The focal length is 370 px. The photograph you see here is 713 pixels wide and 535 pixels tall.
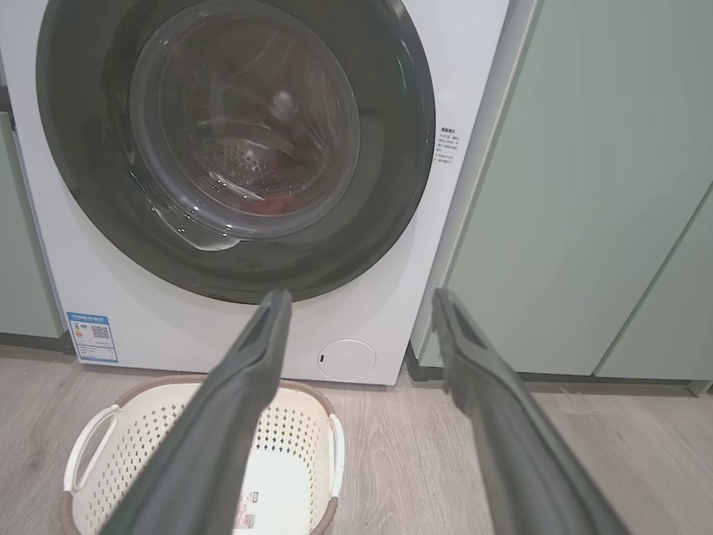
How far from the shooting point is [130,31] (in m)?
0.412

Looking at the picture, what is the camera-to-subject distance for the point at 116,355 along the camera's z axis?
684 mm

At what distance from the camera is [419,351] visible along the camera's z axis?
73.5cm

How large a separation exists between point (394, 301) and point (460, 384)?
56.1 centimetres

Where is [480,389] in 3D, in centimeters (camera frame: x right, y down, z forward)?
(2.5, 2.5, 7.3)

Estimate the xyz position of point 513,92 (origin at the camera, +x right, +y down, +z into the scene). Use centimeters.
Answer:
(21.1, -23.6, 47.3)

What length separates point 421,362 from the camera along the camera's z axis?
72.6 centimetres

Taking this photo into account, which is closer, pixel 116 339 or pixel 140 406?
pixel 140 406

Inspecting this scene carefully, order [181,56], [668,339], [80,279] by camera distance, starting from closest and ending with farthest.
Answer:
[181,56] < [80,279] < [668,339]

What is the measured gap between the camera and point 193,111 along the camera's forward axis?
0.493 m

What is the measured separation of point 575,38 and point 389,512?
28.57 inches

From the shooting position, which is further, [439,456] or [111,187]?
[439,456]

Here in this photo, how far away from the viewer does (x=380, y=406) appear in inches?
29.23

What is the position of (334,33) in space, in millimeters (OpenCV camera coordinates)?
(-26, -273, 414)

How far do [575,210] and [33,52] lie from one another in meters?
0.772

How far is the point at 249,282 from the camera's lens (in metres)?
0.569

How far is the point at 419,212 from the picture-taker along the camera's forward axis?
55.3 cm

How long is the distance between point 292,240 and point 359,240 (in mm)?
103

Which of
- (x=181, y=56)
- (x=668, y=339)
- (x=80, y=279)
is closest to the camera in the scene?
(x=181, y=56)

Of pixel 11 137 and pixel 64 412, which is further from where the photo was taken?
pixel 64 412

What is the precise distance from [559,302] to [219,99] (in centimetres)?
66.6

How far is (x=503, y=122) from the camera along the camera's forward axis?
494 mm

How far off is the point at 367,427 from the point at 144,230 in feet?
1.658
